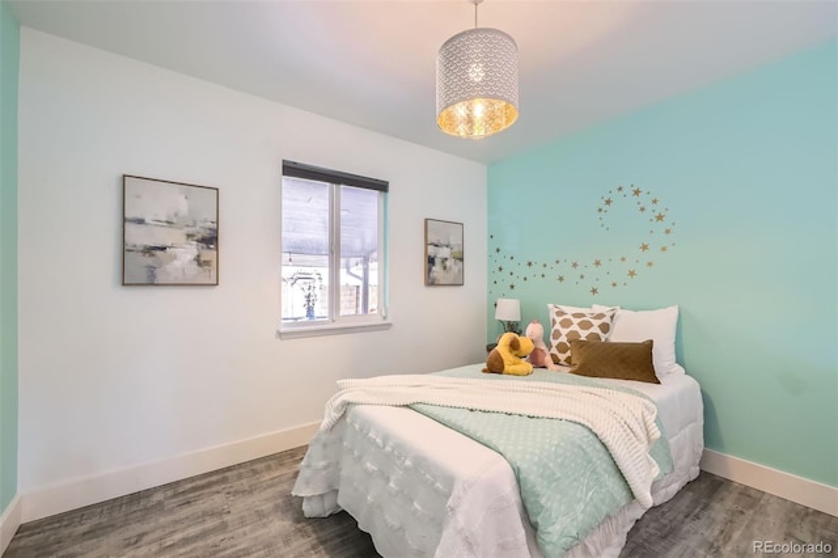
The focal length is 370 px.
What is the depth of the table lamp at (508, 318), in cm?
327.5
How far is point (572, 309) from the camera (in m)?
2.91
